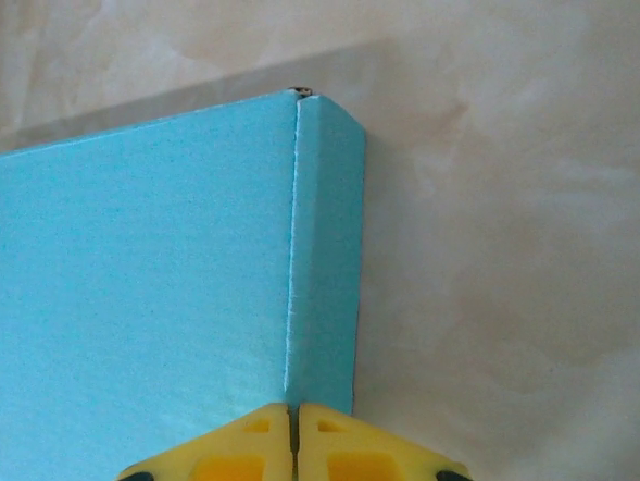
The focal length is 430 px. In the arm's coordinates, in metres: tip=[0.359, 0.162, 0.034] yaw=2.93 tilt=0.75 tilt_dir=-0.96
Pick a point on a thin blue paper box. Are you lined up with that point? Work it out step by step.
Thin blue paper box: pixel (153, 278)
Where the gripper would land if lowered vertically: (341, 403)
Gap right in the picture ≈ -0.043 m
Gap up in the picture ≈ 0.033 m
Picture right, in the arm's axes = (cos(yaw), sin(yaw)) = (cos(2.93), sin(2.93)) = (-0.978, 0.210)
Picture up, in the arm's axes = (-sin(yaw), cos(yaw)) = (-0.210, -0.978)
Move = gap right * picture right + gap up * picture up = -0.043 * (-0.978, 0.210) + 0.033 * (-0.210, -0.978) = (0.035, -0.041) m
New position = tip + move = (0.359, 0.162) + (0.035, -0.041) = (0.394, 0.121) m
Length of the move = sqrt(0.035^2 + (-0.041)^2) = 0.054 m
Lined up (within 0.02 m)? 0.054 >= 0.02, so no
